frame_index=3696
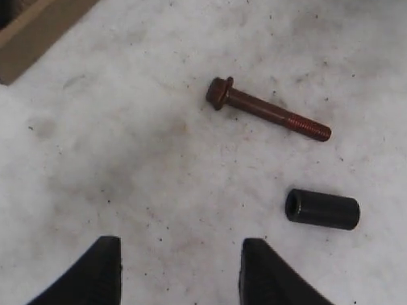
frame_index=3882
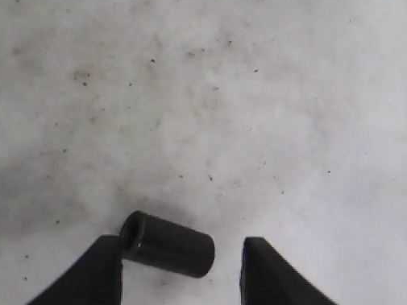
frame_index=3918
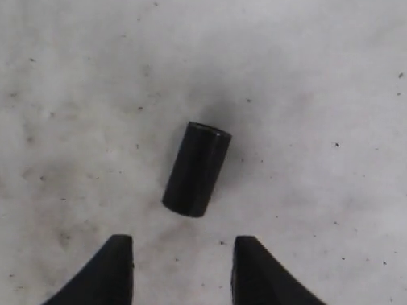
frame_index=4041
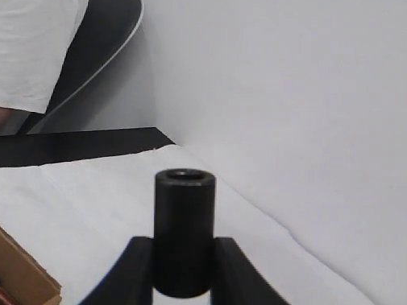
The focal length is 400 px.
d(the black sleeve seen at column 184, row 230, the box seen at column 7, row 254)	29cm
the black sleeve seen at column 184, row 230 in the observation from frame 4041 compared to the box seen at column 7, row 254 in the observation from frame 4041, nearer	the black sleeve
